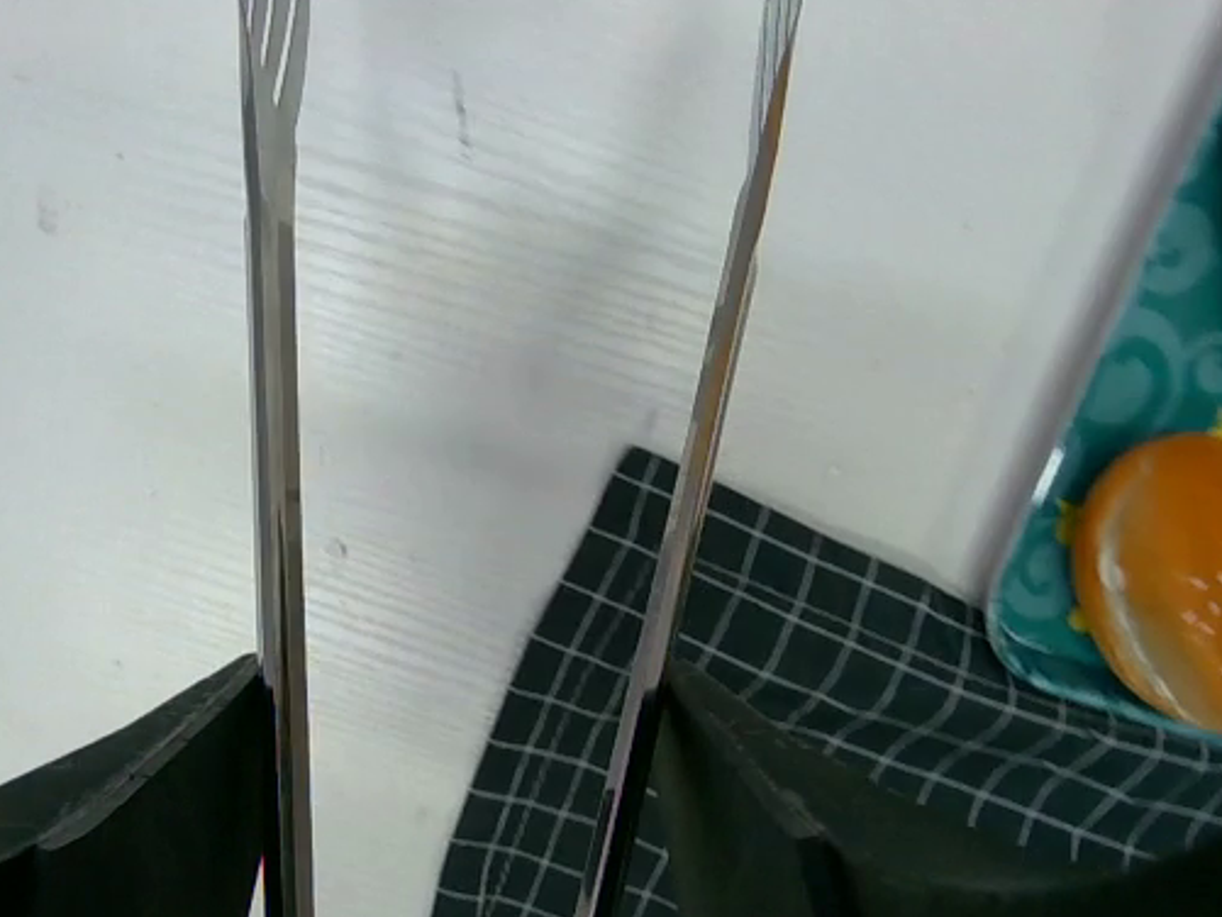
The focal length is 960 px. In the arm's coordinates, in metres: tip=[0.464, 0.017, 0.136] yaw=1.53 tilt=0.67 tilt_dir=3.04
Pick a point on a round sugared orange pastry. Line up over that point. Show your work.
Round sugared orange pastry: pixel (1184, 540)
Spot straight below the gripper: (467, 541)
Error right in the image ≈ 0.167 m
Error up in the image ≈ 0.009 m
Image right, in the arm's axes = (cos(yaw), sin(yaw)) = (cos(1.53), sin(1.53)) = (0.041, 0.999)
Image up, in the arm's axes = (-sin(yaw), cos(yaw)) = (-0.999, 0.041)
Move = error right × image right + error up × image up = 0.167 × (0.041, 0.999) + 0.009 × (-0.999, 0.041) = (-0.002, 0.167) m
Target = tip + move = (0.464, 0.017) + (-0.002, 0.167) = (0.462, 0.184) m
Distance to move = √((-0.002)² + 0.167²) = 0.167 m
Lined up before the move (within 0.02 m)? 0.167 ≥ 0.02, so no
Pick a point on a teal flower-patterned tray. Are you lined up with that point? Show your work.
Teal flower-patterned tray: pixel (1162, 376)
Spot straight below the gripper: (467, 541)
Error right in the image ≈ 0.179 m
Error up in the image ≈ 0.045 m
Image right, in the arm's axes = (cos(yaw), sin(yaw)) = (cos(1.53), sin(1.53)) = (0.041, 0.999)
Image up, in the arm's axes = (-sin(yaw), cos(yaw)) = (-0.999, 0.041)
Move = error right × image right + error up × image up = 0.179 × (0.041, 0.999) + 0.045 × (-0.999, 0.041) = (-0.038, 0.181) m
Target = tip + move = (0.464, 0.017) + (-0.038, 0.181) = (0.426, 0.198) m
Distance to move = √((-0.038)² + 0.181²) = 0.185 m
Lined up (within 0.02 m)? 0.185 ≥ 0.02, so no
